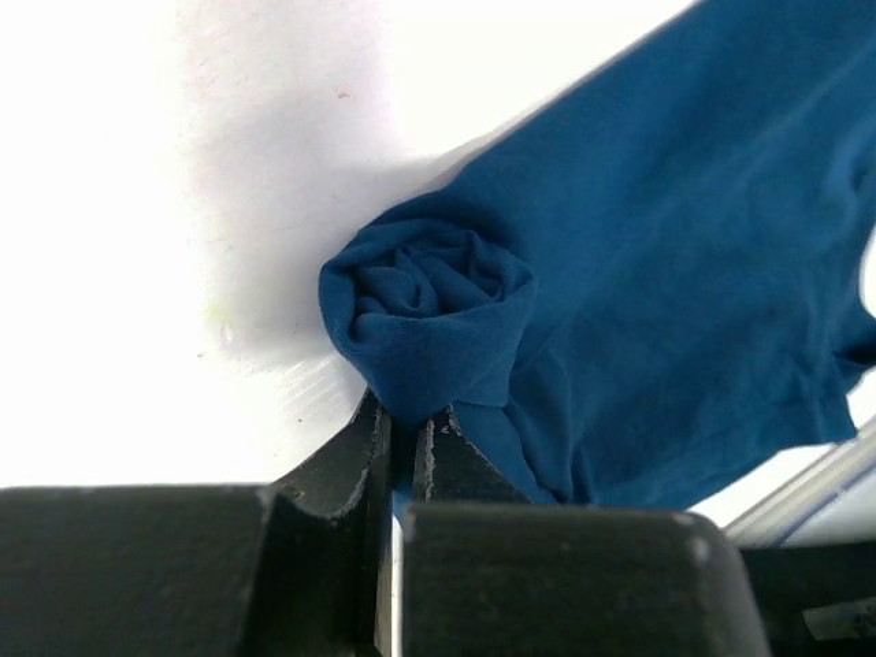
**Question:** Distance of the blue cloth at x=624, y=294 from the gripper fingertips? (in centimetres)
**Answer:** approximately 9.8cm

